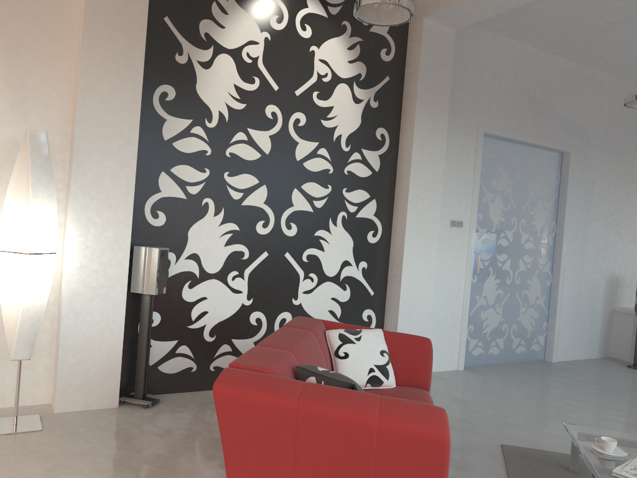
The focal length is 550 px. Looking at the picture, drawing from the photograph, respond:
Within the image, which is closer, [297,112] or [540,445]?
[540,445]

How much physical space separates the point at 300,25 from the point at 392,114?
45.8 inches

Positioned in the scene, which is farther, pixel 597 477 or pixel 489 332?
pixel 489 332

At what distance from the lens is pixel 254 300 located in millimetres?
4493

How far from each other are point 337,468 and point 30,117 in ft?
9.75

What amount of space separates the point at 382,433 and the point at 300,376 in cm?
56

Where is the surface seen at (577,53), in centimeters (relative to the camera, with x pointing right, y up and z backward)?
(286, 205, -609)

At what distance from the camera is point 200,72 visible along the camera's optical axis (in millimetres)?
4163

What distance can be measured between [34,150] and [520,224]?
4947 mm

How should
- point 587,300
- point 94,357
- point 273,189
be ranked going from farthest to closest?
point 587,300
point 273,189
point 94,357

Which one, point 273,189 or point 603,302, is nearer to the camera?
point 273,189

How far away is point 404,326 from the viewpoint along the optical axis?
5.05 meters

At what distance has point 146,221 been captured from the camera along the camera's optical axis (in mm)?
4018

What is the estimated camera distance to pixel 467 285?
5.69 m

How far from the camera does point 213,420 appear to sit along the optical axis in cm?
369

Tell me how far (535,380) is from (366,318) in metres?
1.92

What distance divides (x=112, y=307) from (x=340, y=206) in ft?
6.85

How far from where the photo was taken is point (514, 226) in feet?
20.2

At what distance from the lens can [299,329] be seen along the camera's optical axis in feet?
10.7

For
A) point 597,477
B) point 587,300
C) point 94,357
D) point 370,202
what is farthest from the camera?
point 587,300

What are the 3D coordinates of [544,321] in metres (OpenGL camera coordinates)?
(2.66, -0.97, -6.52)

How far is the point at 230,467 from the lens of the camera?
2.18 meters

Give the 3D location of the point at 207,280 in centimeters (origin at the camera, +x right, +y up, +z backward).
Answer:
(-86, -32, -428)
